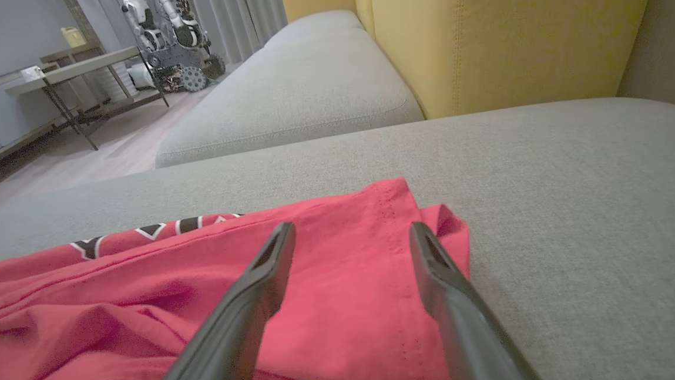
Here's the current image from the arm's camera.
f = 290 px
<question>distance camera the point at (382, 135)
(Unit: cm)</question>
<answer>~35.8 cm</answer>
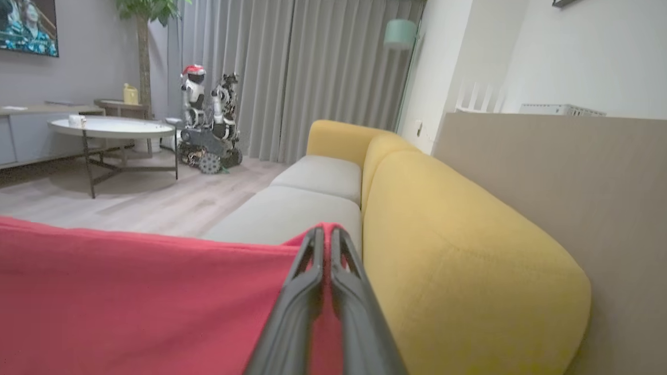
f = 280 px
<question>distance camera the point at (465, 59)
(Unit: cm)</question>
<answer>~156.8 cm</answer>
